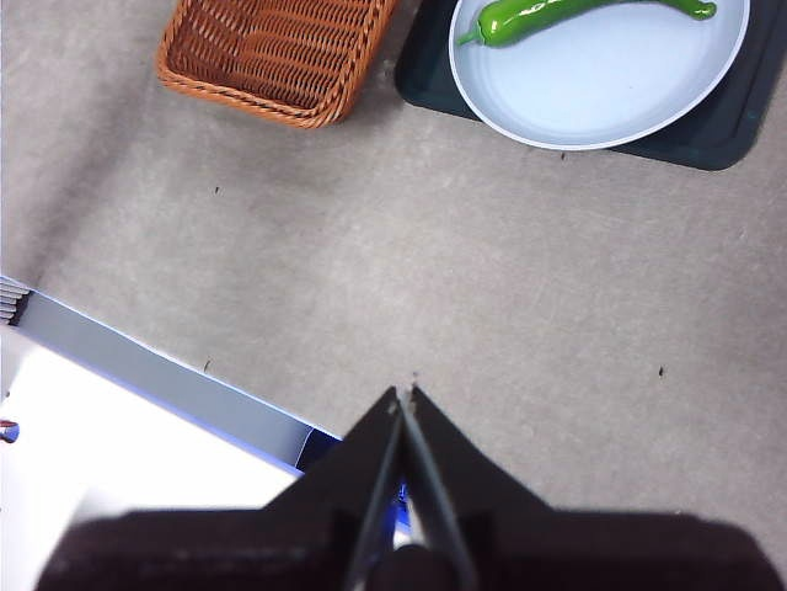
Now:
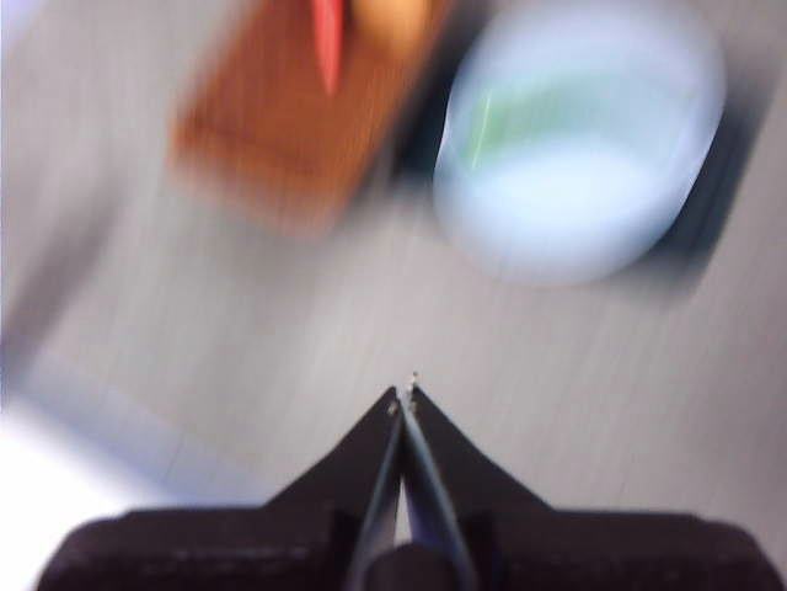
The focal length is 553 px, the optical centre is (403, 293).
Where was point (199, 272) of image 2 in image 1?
[209, 182]
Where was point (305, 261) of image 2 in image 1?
[316, 163]
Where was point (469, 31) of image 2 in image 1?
out of view
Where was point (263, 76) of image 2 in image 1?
out of view
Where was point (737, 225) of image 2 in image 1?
[786, 92]
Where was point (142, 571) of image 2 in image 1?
on the gripper
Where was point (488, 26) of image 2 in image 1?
out of view
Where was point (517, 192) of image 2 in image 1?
[540, 70]
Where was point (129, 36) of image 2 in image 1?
out of view
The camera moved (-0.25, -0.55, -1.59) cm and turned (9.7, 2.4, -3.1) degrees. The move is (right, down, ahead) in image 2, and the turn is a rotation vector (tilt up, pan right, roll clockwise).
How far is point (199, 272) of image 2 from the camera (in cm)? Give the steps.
Match in image 1: (209, 182)
Lens distortion: small
Without the rotation = (209, 182) rotated by (-9.7, -2.4, 3.1) degrees = (191, 265)
Parallax in x = 191 − 199 = -8 px, too small to triangulate
Depth by eye ≈ 52.6 cm
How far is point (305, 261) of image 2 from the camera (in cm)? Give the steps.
Match in image 1: (316, 163)
Lens distortion: small
Without the rotation = (316, 163) rotated by (-9.7, -2.4, 3.1) degrees = (299, 253)
Parallax in y = 253 − 261 = -8 px, too small to triangulate
Depth by eye ≈ 49.9 cm
